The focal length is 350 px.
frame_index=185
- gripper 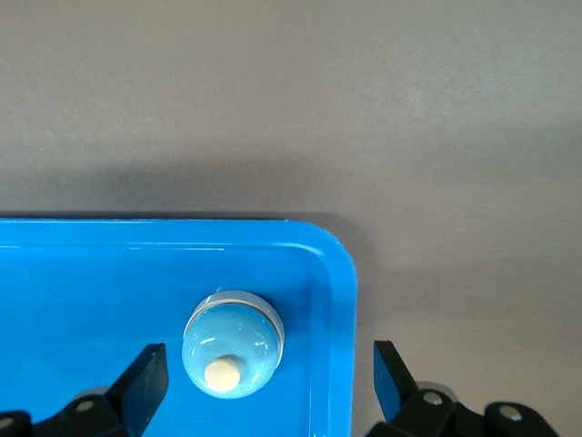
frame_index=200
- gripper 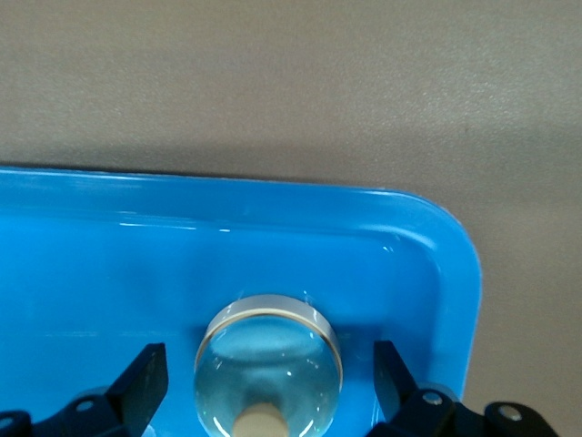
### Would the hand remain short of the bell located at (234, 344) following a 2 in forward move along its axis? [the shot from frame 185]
no

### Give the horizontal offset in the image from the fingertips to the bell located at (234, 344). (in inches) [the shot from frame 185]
0.9 in to the left

